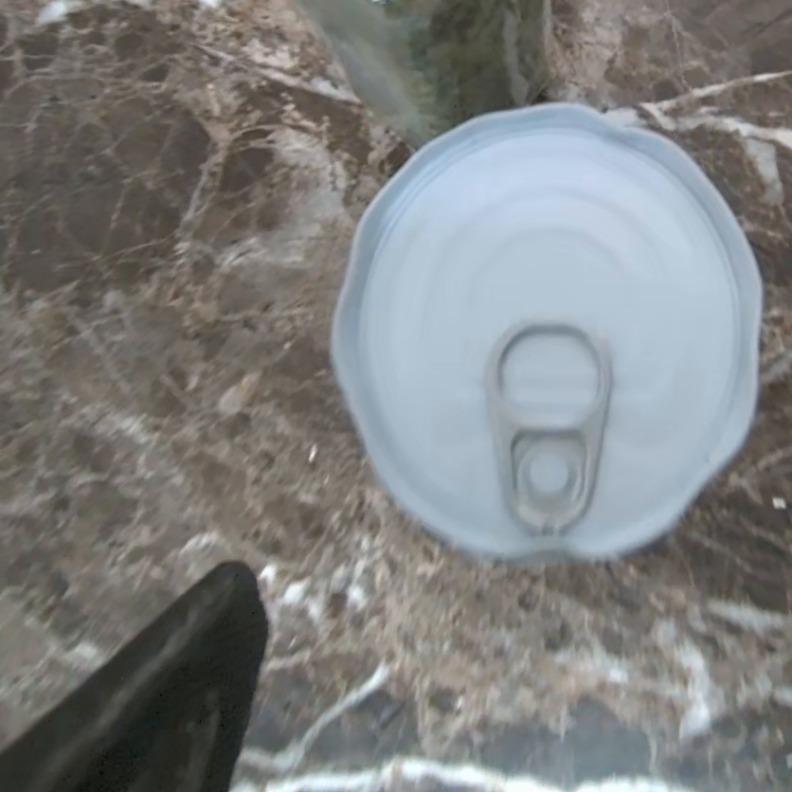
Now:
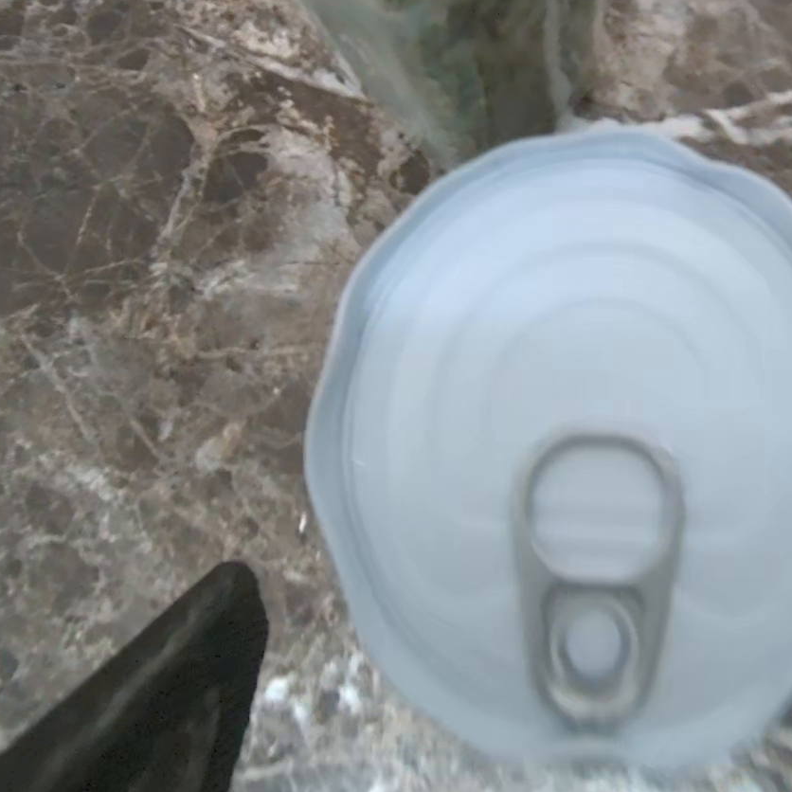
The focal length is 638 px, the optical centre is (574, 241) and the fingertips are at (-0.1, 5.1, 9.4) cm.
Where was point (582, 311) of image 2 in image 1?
[535, 237]
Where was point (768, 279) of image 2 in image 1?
[669, 211]
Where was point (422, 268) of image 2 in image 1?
[414, 209]
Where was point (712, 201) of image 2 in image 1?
[629, 156]
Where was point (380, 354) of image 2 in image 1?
[385, 272]
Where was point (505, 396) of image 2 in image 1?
[481, 299]
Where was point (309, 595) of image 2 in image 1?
[319, 514]
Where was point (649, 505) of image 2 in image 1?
[587, 375]
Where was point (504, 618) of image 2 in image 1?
[483, 459]
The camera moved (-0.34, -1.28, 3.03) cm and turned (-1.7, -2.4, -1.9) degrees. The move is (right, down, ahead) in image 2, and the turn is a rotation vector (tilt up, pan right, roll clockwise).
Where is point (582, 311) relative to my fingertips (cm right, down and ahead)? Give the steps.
Match in image 1: (535, 237)
Lens distortion: small
Corrected for the turn = (535, 237) rotated by (1.7, 2.4, 1.9) degrees = (562, 217)
Disparity in y = 217 - 311 = -94 px
Pixels from centre = 217 - 241 = -24 px
Depth = (focal length × move down - pixels from centre × move ahead) / disparity = (638 × (-1.28) - (-24) × 3.03) / (-94) = (-816.64 - (-72.72)) / (-94) = -743.92 / (-94) = 7.9 cm
Right of the camera = (x - centre x) × depth / focal length = (582 - 574) × 7.9 / 638 = 0.1 cm
Down from the camera = (y - centre y) × depth / focal length = (311 - 241) × 7.9 / 638 = 0.9 cm
From the fingertips = (right, down, depth) - fingertips = (0.1, 0.9, 7.9) - (-0.1, 5.1, 9.4) = (0.2, -4.2, -1.5) cm
Between the fingers? no
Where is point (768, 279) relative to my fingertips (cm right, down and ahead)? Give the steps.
Match in image 1: (669, 211)
Lens distortion: small
Corrected for the turn = (669, 211) rotated by (1.7, 2.4, 1.9) degrees = (698, 195)
Disparity in y = 195 - 279 = -84 px
Pixels from centre = 195 - 241 = -46 px
Depth = (focal length × move down - pixels from centre × move ahead) / disparity = (638 × (-1.28) - (-46) × 3.03) / (-84) = (-816.64 - (-139.38)) / (-84) = -677.26 / (-84) = 8.1 cm
Right of the camera = (x - centre x) × depth / focal length = (768 - 574) × 8.1 / 638 = 2.5 cm
Down from the camera = (y - centre y) × depth / focal length = (279 - 241) × 8.1 / 638 = 0.5 cm
From the fingertips = (right, down, depth) - fingertips = (2.5, 0.5, 8.1) - (-0.1, 5.1, 9.4) = (2.6, -4.6, -1.3) cm
Between the fingers? no
